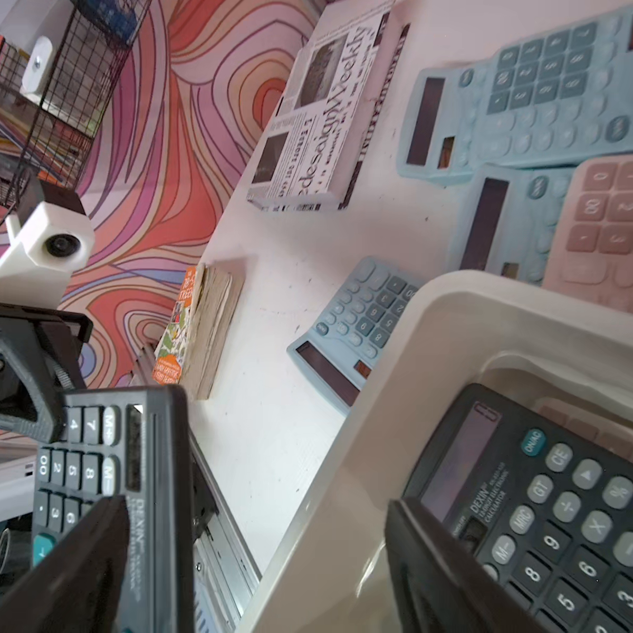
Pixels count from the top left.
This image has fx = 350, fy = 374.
Robot self-check: advance 6 cm in gripper direction; still short of the box @ <460, 307>?
[a] Yes
[b] No
[a]
what correction lines the end effector up with the box @ <460, 307>? horizontal and vertical
[a] left 11 cm / up 0 cm
[b] right 11 cm / up 0 cm
[b]
